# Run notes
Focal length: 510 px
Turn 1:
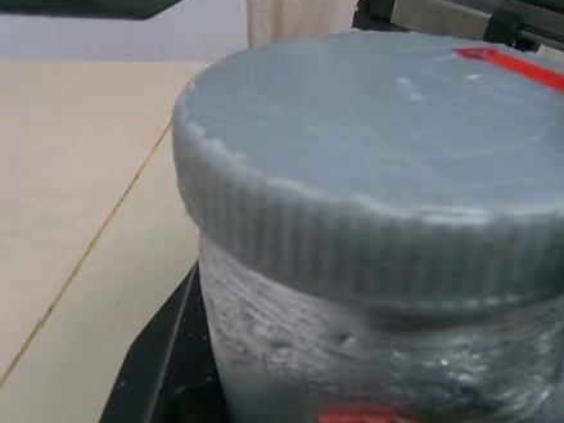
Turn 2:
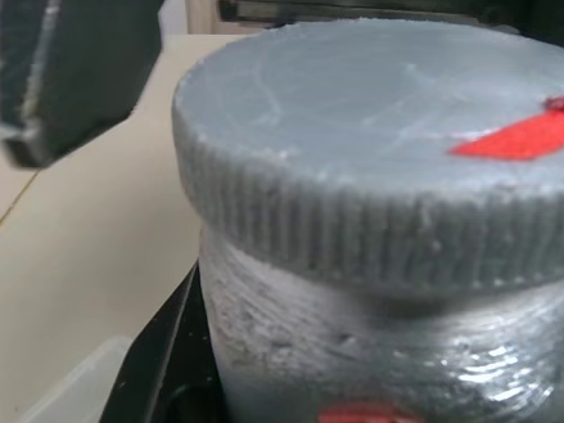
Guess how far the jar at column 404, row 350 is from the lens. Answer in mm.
51
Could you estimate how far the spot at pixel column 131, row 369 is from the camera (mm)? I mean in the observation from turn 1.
64
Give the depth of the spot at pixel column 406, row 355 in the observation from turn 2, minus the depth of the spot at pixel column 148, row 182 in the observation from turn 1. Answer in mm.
-370
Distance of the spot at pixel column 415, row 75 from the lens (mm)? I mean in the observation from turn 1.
61
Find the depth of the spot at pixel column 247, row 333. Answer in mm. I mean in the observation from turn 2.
56
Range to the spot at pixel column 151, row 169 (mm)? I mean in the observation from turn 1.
439
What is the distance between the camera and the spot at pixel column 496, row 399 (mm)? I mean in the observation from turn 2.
52
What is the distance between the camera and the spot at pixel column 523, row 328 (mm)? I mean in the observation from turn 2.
51
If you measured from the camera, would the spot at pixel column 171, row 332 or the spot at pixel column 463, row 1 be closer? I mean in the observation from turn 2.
spot at pixel column 171, row 332
